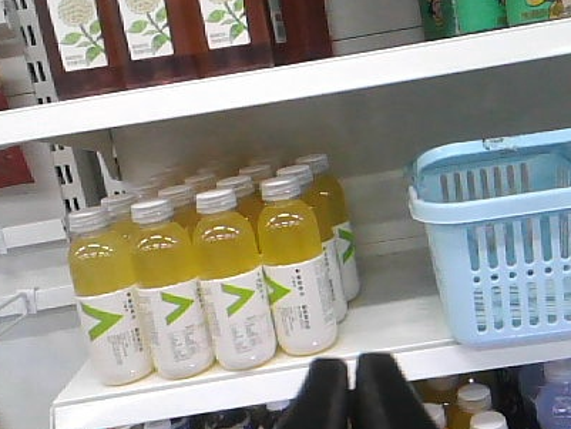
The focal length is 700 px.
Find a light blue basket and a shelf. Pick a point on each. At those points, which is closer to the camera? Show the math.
Light blue basket: pixel (524, 264), depth: about 65.0 cm
Shelf: pixel (389, 297), depth: about 86.6 cm
Comparison: 65.0 < 86.6
Closer to the camera: light blue basket
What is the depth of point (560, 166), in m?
0.826
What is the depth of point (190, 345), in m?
0.721
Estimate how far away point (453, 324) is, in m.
0.687
